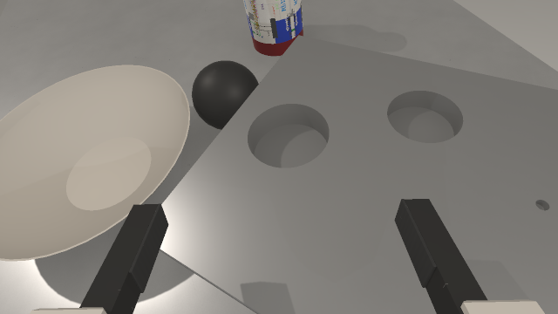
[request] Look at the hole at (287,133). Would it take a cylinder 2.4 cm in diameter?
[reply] Yes.
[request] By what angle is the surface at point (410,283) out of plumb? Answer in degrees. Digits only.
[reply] 90
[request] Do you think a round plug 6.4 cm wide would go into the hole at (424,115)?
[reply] No.
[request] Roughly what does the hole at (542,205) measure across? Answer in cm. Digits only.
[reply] 0.6
